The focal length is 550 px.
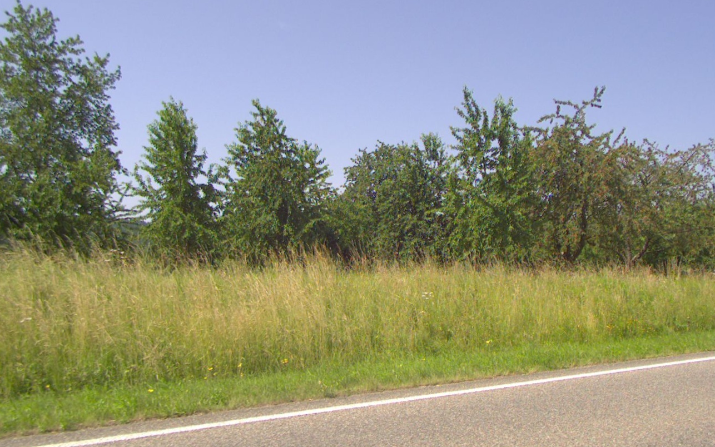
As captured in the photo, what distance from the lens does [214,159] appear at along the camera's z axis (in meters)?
27.9

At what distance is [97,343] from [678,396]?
739cm

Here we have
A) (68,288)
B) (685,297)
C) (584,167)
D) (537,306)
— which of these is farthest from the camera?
(584,167)

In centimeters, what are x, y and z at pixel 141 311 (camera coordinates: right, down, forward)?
(-322, 126, 796)

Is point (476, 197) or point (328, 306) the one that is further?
point (476, 197)

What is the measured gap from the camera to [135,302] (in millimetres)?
8671

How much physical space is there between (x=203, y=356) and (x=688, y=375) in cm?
686

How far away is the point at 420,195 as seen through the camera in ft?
117

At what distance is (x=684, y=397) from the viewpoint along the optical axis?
6529 millimetres

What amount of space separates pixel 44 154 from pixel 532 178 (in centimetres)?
2189

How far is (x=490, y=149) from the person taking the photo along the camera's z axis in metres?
24.5

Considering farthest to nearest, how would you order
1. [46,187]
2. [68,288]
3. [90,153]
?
[90,153], [46,187], [68,288]

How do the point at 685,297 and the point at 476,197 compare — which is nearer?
the point at 685,297

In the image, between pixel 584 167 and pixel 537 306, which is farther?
pixel 584 167

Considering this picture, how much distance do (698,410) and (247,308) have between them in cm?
583

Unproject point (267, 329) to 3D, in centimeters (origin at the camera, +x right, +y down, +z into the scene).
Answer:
(-141, 159, 838)

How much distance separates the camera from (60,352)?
23.0 feet

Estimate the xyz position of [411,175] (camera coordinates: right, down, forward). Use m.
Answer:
(3.48, -2.93, 36.39)

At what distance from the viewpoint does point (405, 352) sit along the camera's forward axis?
9505 mm

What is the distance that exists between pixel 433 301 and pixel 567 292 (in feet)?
18.1

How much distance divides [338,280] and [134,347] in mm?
4818

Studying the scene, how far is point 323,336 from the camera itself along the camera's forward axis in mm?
8967

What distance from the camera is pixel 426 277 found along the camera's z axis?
475 inches
